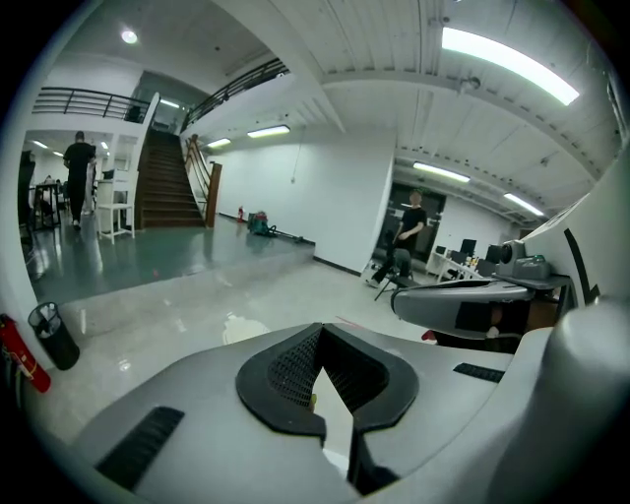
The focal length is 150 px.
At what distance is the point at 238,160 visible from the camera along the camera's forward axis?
3.745 meters

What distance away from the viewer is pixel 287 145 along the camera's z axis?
302.5cm

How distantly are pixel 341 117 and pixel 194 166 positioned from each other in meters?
3.611

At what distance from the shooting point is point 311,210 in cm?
298.7

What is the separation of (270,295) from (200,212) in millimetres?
2497

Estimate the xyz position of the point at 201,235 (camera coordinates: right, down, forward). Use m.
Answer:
(-1.800, -0.227, 1.951)

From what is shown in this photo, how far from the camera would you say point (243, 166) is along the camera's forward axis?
3669 mm

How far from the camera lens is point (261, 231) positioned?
2.891 metres

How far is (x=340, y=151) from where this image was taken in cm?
258.1

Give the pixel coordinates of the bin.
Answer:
(57, 340)

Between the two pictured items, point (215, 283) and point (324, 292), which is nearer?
point (215, 283)

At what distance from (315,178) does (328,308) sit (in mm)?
2485

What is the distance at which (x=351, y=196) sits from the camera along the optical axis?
262.4 cm

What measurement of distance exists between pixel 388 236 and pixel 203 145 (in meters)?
6.557

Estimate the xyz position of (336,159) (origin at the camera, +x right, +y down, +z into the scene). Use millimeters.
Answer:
(355, -1774, 2641)

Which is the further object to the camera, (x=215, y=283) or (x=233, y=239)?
(x=233, y=239)

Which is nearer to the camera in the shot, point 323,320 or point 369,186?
point 323,320

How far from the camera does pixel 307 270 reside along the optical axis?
247.3 cm
